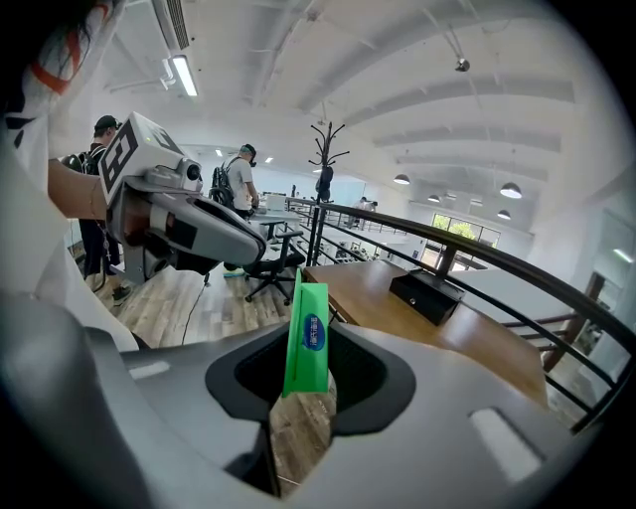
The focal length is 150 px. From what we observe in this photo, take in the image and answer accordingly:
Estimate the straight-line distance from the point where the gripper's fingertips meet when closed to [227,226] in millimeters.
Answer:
102

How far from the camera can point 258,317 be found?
1285 millimetres

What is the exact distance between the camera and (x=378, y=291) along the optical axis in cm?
56.8

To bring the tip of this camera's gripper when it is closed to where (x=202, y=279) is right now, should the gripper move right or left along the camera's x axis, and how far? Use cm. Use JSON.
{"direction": "left", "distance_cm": 140.5}

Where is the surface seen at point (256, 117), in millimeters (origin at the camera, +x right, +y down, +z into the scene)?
(-1667, -3738, 3179)

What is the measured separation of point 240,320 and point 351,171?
17.771 ft

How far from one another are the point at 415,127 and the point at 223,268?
565.5 cm

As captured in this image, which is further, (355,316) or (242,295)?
(242,295)

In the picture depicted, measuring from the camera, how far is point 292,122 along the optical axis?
11.636 feet

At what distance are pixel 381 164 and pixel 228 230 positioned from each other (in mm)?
6310

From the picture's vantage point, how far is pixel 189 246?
0.098 metres

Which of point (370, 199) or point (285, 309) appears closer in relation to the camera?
point (285, 309)

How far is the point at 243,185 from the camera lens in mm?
1504

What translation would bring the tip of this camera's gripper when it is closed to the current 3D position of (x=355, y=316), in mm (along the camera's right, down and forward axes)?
(121, 138, 313)

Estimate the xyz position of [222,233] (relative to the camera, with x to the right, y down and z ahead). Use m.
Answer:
(-0.074, -0.015, 0.106)

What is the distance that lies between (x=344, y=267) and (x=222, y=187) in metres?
1.573

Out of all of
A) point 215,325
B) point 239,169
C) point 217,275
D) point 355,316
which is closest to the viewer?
point 355,316

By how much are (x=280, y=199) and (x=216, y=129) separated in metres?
3.324

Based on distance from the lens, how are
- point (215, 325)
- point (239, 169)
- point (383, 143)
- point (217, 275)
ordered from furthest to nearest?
point (383, 143) → point (217, 275) → point (239, 169) → point (215, 325)

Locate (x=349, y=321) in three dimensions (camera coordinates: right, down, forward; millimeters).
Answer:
(97, 207, 421)

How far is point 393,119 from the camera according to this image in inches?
120.73

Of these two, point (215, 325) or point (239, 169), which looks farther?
point (239, 169)

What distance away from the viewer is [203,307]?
119.7 cm

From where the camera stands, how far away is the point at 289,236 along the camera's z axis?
124.4 centimetres

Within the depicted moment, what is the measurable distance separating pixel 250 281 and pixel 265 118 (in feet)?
14.488

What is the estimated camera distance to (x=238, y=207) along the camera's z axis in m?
1.507

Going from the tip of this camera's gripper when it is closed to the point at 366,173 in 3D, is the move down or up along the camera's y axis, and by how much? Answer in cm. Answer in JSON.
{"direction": "up", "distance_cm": 293.5}
